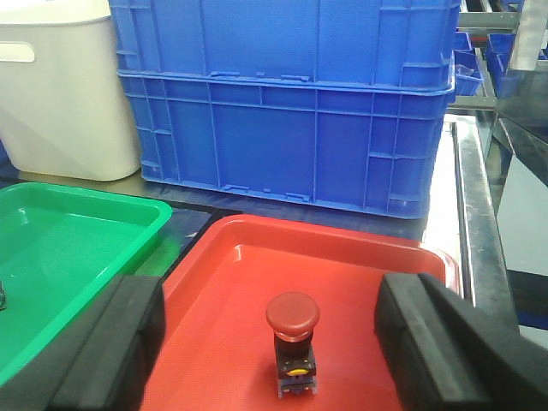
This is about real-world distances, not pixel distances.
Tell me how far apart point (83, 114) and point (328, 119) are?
1.100ft

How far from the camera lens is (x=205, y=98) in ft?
1.760

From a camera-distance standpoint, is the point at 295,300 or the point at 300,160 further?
the point at 300,160

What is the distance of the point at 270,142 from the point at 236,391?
30.3 centimetres

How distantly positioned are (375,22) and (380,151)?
0.462 feet

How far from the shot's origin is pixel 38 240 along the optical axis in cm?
51.9

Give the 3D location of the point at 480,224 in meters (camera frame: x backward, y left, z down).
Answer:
(-0.477, -0.233, 0.036)

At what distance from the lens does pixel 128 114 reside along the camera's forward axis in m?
0.615

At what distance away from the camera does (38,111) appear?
596 millimetres

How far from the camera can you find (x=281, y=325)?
0.289 meters

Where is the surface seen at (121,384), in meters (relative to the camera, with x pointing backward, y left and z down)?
(-0.078, 0.027, 0.035)

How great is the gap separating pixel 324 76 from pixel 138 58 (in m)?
0.242

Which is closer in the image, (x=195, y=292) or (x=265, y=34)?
(x=195, y=292)

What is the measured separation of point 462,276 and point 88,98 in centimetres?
50.4

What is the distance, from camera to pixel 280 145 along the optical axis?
21.09 inches

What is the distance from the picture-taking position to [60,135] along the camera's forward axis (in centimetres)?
61.0

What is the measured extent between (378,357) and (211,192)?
1.113 ft

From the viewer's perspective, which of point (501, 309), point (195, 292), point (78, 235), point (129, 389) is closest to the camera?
point (129, 389)

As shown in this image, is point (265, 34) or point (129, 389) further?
point (265, 34)

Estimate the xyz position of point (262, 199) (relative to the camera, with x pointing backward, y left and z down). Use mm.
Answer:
(-583, 14, 10)

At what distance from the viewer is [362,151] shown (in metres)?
0.502

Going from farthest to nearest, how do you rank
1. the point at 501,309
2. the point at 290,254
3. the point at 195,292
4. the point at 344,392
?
the point at 290,254
the point at 195,292
the point at 501,309
the point at 344,392

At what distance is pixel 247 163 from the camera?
567 mm
